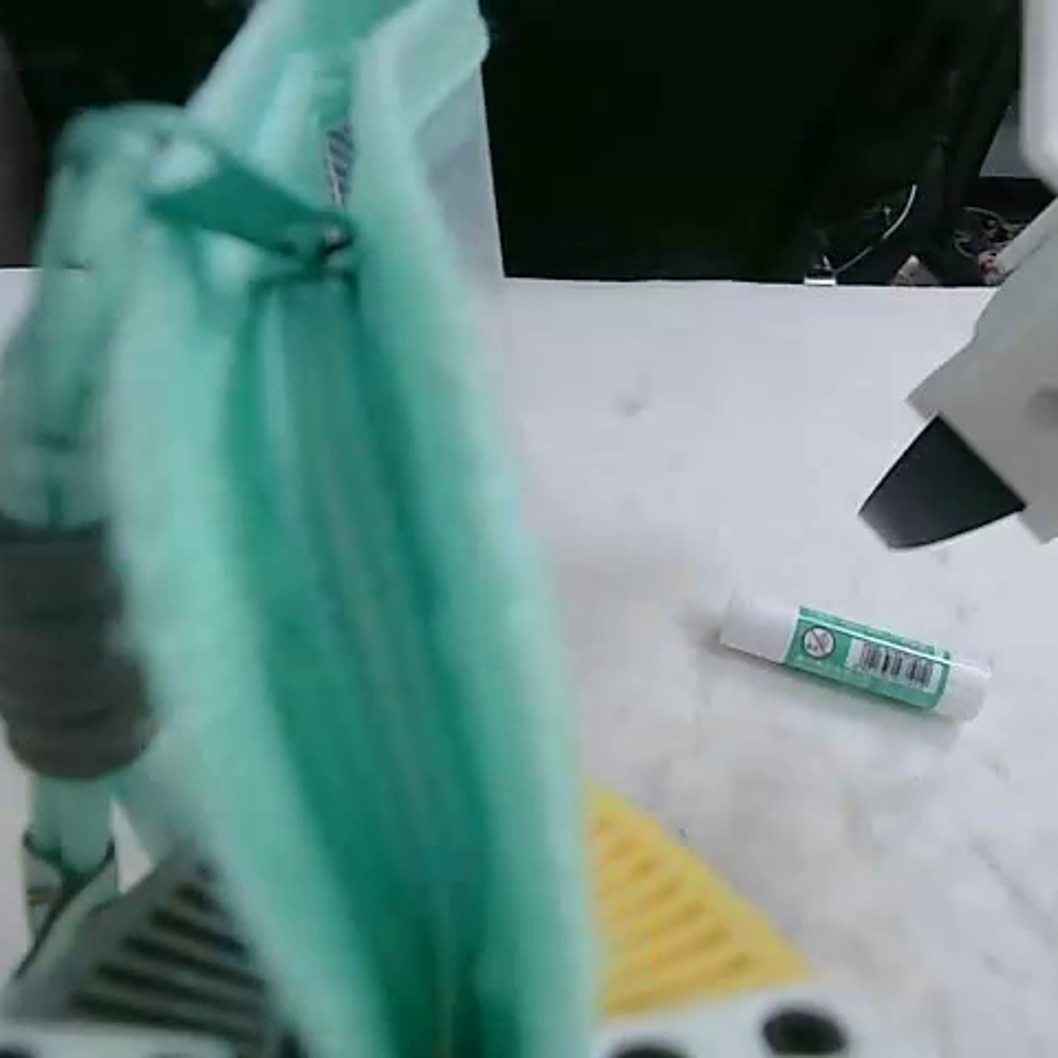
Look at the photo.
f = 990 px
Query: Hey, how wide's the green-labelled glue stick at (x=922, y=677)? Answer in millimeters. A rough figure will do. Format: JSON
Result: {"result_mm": 19}
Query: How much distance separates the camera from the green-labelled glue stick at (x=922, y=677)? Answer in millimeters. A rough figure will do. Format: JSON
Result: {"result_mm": 315}
